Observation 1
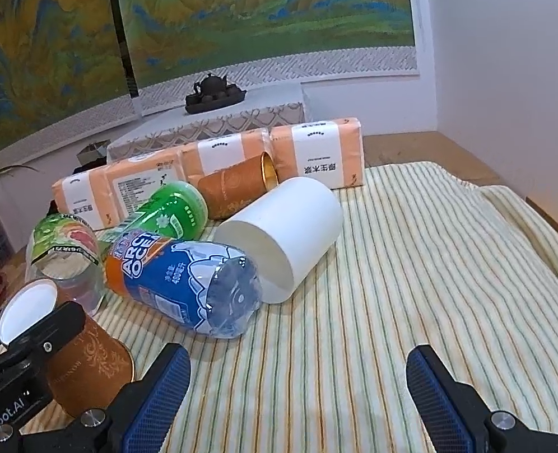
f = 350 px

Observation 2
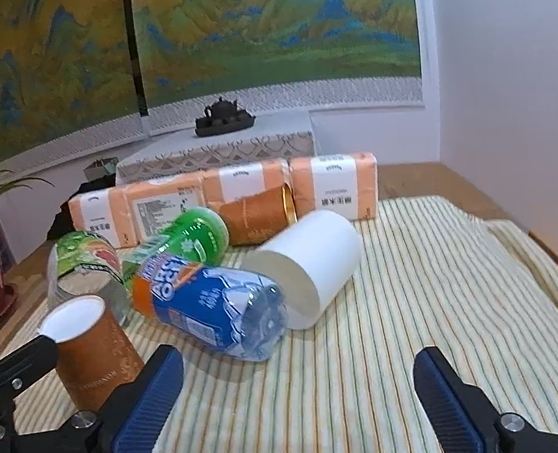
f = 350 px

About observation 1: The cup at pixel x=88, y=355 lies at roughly 18 cm from the camera.
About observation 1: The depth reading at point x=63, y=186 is 44 cm.
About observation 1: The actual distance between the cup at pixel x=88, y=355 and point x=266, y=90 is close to 144 cm.
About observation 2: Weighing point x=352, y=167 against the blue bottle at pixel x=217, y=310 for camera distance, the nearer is the blue bottle at pixel x=217, y=310.
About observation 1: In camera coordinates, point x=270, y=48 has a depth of 156 cm.
